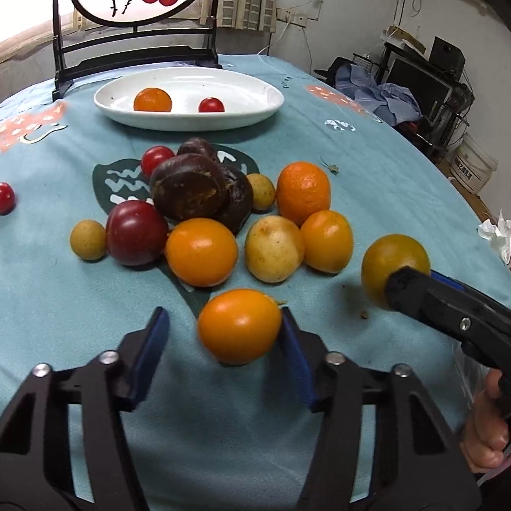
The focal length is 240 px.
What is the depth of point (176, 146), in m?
0.220
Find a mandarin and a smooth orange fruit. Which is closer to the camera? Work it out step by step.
Mandarin: at (153, 99), depth ≈ 21.6 cm
Smooth orange fruit: at (239, 326), depth ≈ 9.6 cm
Depths: 9.6 < 21.6
Closer: smooth orange fruit
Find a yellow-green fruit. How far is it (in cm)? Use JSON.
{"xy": [392, 260], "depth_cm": 8.9}
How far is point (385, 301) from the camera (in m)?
0.091
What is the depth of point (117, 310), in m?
0.123
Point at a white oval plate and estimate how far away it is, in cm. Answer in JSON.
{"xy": [253, 98], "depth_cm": 31.5}
